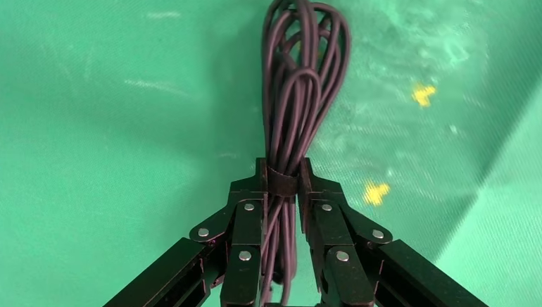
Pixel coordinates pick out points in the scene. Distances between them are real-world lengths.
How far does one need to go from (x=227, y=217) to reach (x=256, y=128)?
68 millimetres

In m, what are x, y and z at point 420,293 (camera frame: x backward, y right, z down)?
(-0.086, 0.042, 0.039)

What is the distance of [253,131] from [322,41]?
0.06m

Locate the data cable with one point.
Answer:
(298, 96)

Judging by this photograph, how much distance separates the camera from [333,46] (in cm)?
14.2

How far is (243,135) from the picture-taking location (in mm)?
172

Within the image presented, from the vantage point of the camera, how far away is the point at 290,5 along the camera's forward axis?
0.460ft

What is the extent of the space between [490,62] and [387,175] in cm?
7.4

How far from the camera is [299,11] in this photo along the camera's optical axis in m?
0.14

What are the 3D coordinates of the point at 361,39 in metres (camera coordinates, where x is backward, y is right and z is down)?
(-0.152, 0.045, -0.056)

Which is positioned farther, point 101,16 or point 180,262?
point 101,16

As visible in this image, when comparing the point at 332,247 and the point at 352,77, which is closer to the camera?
the point at 332,247

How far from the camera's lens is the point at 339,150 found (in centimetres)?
17.7

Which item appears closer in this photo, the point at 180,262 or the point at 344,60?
the point at 180,262

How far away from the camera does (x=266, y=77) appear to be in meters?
0.14

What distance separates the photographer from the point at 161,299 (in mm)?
81

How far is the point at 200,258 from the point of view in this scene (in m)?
0.10

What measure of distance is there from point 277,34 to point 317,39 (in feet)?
0.06
